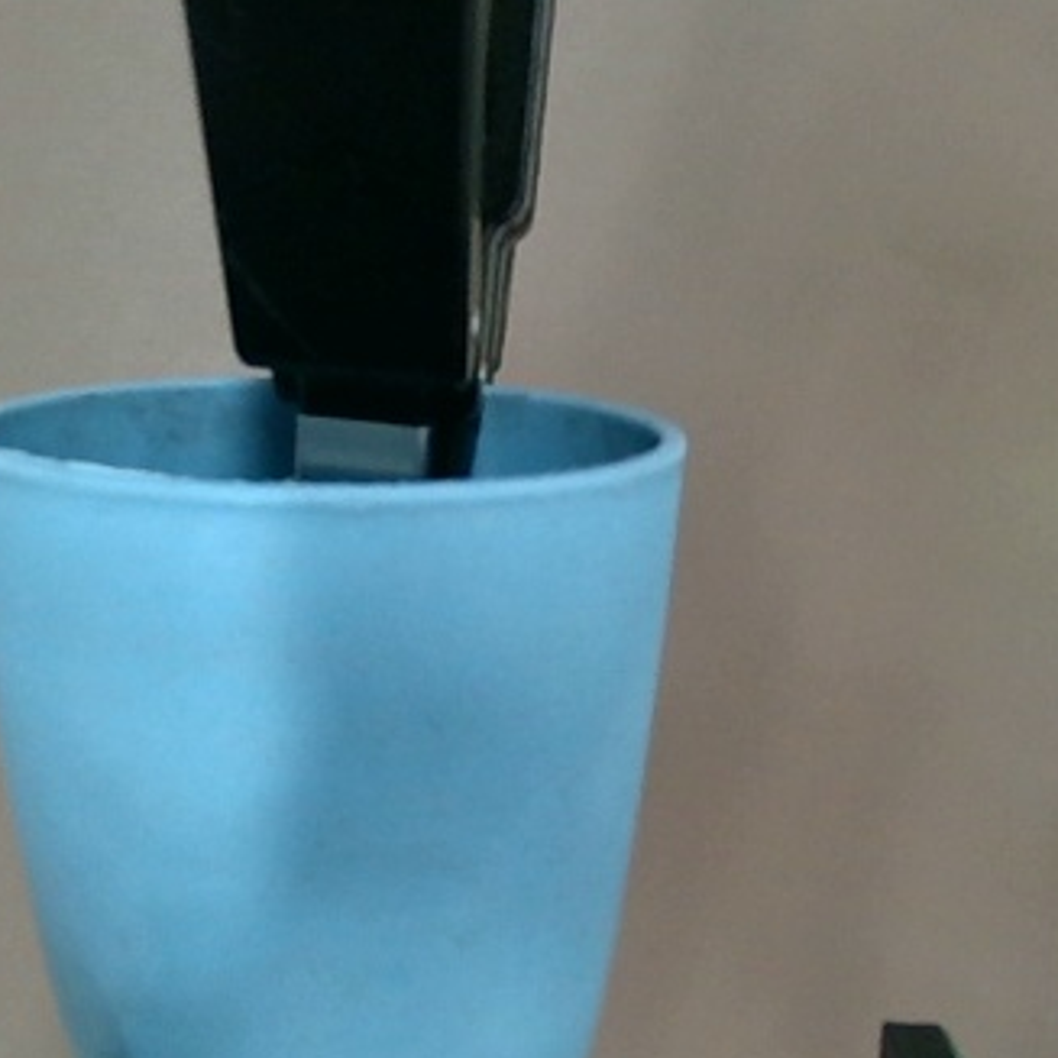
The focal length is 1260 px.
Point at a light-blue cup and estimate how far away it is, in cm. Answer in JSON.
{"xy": [321, 723], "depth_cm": 13.0}
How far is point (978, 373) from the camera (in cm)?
70.1
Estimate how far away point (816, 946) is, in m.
0.627
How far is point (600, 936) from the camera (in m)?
0.170
